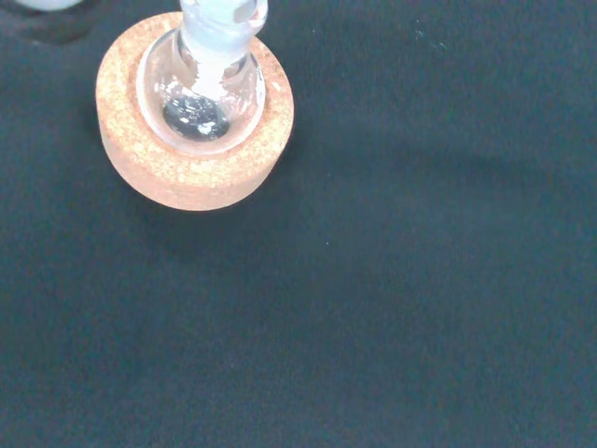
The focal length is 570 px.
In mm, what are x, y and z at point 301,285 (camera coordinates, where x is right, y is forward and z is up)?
(0, 251, -27)

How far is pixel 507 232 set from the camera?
0.288m

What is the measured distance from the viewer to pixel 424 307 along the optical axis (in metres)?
0.264

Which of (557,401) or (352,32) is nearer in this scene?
(557,401)

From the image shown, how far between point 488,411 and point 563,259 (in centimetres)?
8.9

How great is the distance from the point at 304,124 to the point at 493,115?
107 millimetres

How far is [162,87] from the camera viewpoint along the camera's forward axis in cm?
21.9

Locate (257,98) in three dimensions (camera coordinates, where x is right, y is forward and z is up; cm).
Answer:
(-1.8, 23.2, 5.1)

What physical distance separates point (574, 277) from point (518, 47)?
132 mm

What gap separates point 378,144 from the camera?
0.924 ft

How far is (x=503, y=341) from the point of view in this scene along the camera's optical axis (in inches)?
10.64

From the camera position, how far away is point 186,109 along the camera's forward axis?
0.726ft

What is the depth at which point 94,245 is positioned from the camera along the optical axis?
0.232 meters

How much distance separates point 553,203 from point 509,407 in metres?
0.108

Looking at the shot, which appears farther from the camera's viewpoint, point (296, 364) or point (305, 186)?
point (305, 186)

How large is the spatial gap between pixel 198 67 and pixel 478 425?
7.57 inches

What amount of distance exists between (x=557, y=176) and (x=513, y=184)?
0.028 m

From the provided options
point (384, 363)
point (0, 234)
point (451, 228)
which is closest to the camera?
point (0, 234)

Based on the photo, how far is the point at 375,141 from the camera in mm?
281

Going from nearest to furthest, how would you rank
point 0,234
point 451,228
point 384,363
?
point 0,234
point 384,363
point 451,228

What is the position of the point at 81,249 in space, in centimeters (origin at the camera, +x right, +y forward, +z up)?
(-8.8, 23.0, -1.0)

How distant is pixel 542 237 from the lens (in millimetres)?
293

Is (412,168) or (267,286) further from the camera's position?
(412,168)
